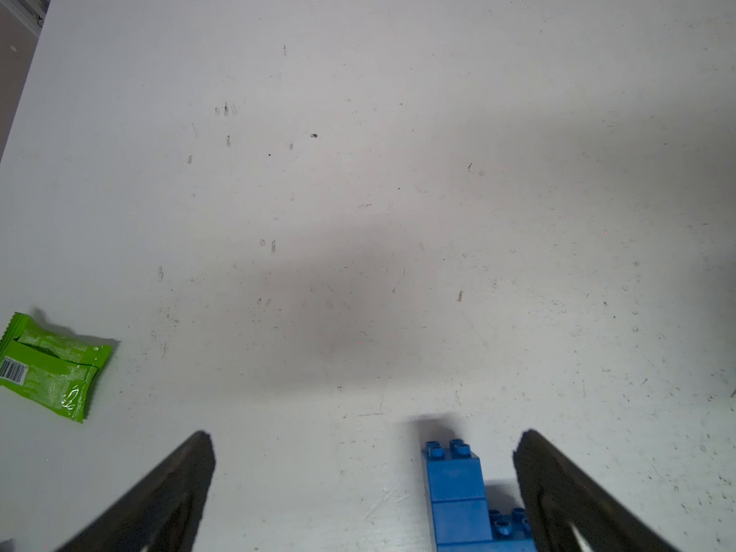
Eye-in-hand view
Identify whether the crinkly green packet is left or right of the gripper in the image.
left
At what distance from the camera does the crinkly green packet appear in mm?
231
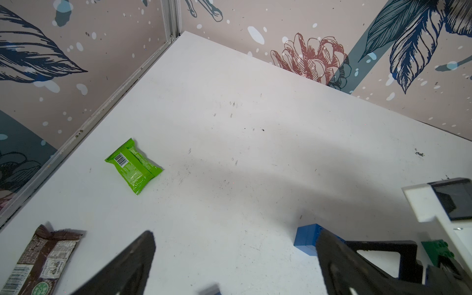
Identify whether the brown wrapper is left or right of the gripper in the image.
left
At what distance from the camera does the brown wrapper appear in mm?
211
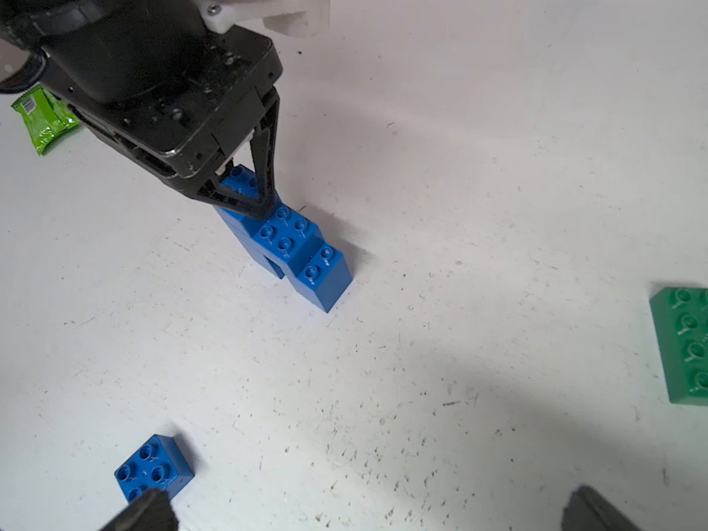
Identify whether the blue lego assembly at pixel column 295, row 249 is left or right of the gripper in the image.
left
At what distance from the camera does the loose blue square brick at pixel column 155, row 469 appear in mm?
243
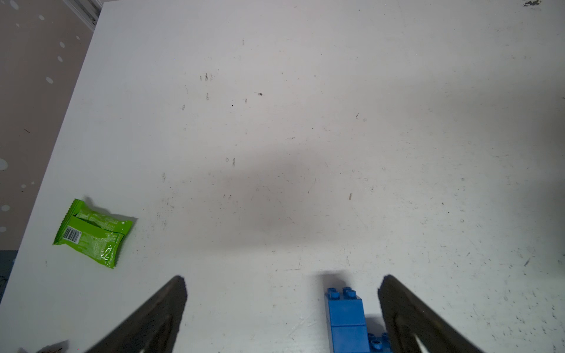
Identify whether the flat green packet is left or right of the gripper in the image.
left
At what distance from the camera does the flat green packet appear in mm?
239
